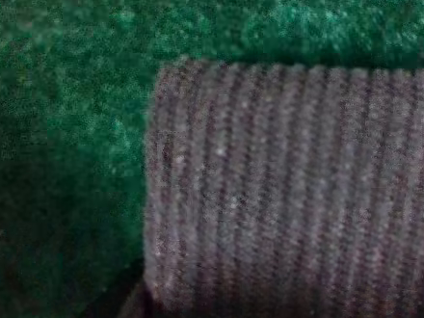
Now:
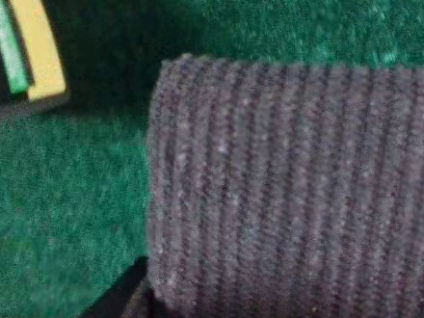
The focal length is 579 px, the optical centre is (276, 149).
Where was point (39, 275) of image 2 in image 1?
out of view
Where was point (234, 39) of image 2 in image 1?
hidden
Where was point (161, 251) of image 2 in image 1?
moved
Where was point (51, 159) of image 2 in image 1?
out of view
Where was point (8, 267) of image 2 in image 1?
out of view
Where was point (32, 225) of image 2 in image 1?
out of view
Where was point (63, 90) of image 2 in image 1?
out of view
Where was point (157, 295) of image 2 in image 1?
moved
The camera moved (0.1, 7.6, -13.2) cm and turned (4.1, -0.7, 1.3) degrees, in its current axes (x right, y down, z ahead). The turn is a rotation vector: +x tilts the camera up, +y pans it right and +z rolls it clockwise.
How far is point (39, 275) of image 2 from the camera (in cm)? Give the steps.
Match in image 1: out of view, so can't triangulate
Estimated depth ≈ 29.5 cm
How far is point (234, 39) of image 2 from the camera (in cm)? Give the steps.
Match in image 1: hidden, so can't triangulate
Estimated depth ≈ 26.0 cm
